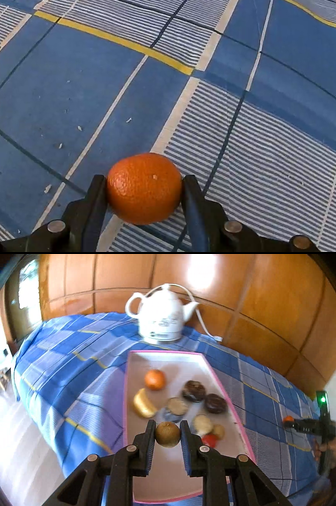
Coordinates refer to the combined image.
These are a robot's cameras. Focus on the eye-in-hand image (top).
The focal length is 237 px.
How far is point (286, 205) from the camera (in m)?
0.123
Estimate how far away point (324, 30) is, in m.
0.185
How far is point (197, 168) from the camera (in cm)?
13.7
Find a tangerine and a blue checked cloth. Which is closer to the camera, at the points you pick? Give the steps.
Tangerine: pixel (144, 188), depth ≈ 10.3 cm
Blue checked cloth: pixel (187, 33), depth ≈ 18.1 cm
Compare the depths: 10.3 < 18.1
Answer: tangerine
